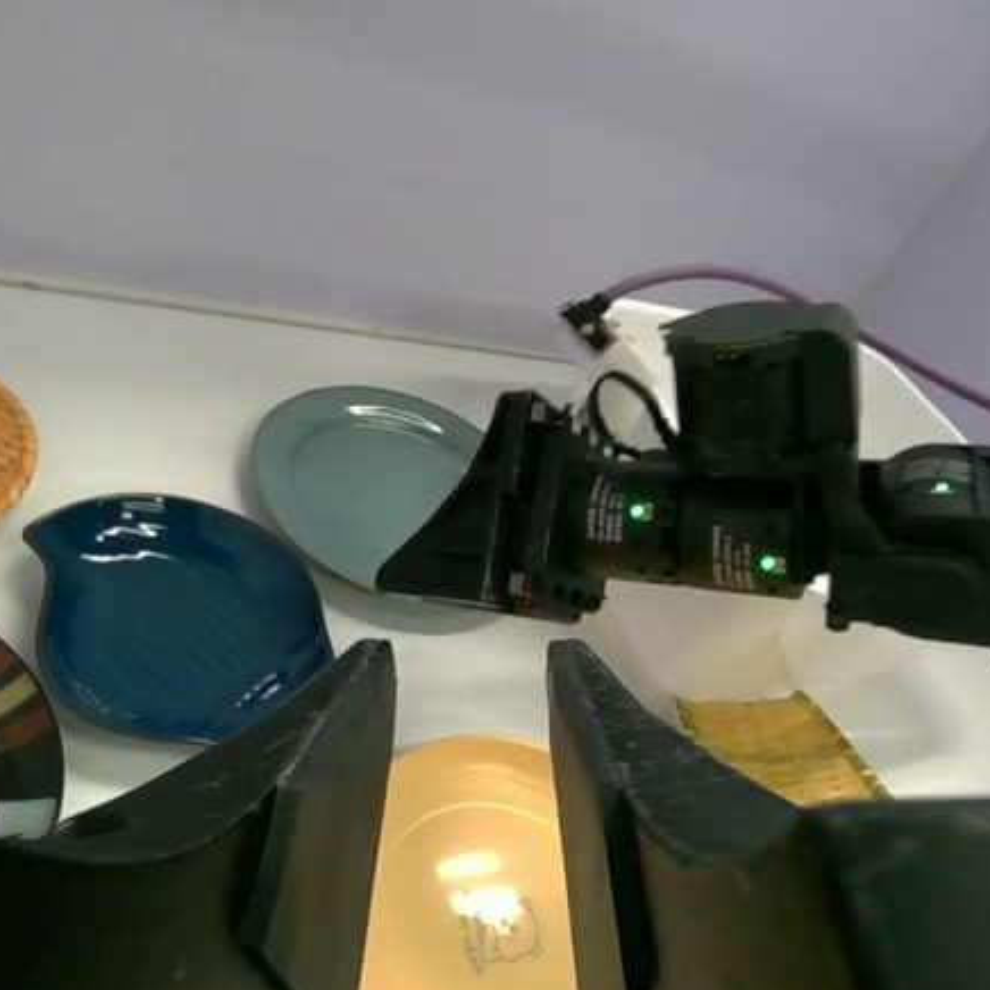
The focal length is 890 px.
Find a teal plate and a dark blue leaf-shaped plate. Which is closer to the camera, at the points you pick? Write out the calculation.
Teal plate: pixel (355, 464), depth ≈ 64.5 cm
Dark blue leaf-shaped plate: pixel (180, 630), depth ≈ 48.2 cm
Depths: 48.2 < 64.5
Closer to the camera: dark blue leaf-shaped plate
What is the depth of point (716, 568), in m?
0.369
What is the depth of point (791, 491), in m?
0.348
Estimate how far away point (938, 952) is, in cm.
3.0
